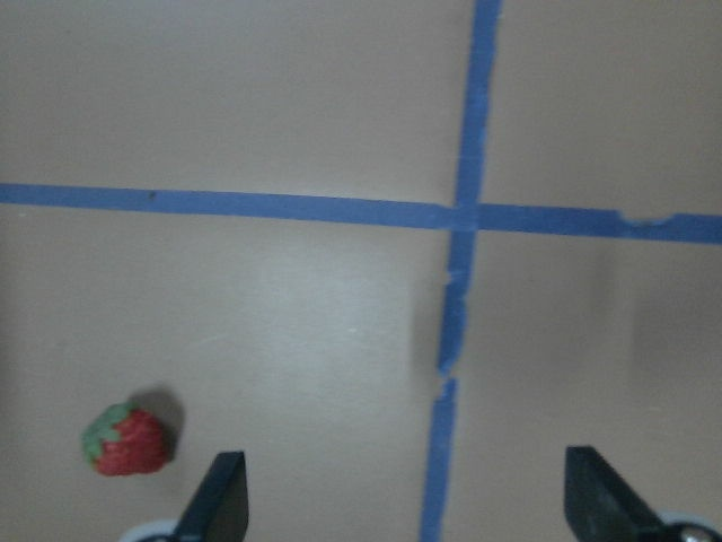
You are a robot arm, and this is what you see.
Prompt: Width of the strawberry please. Report lengths in mm. No need to be exact.
Response: The estimated width of the strawberry is 36 millimetres.

Prompt: Depth estimate for the strawberry, please. Report lengths in mm. No need to be exact.
Response: The camera is separated from the strawberry by 232 millimetres.

